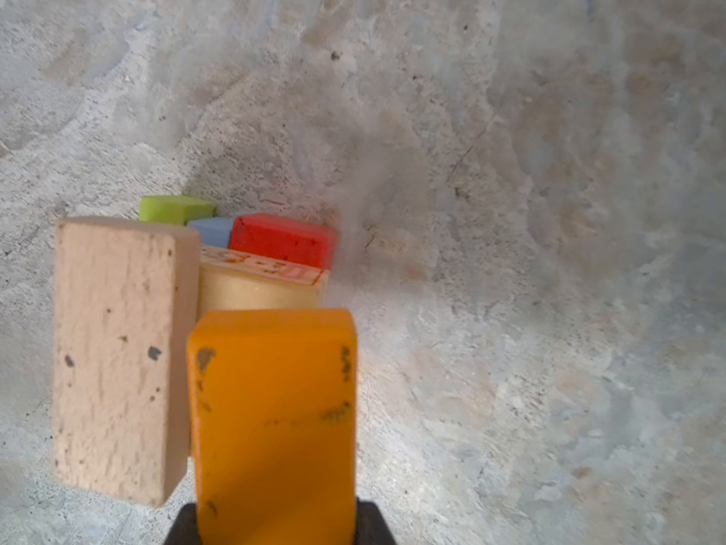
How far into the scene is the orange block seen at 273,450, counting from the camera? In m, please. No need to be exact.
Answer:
approximately 0.08 metres
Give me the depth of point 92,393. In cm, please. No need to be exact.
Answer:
approximately 9 centimetres
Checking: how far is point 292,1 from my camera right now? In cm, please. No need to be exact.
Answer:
approximately 15 centimetres
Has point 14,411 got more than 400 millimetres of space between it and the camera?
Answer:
nope
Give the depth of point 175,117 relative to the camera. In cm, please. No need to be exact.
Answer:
approximately 16 centimetres
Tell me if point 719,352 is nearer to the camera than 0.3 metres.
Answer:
yep
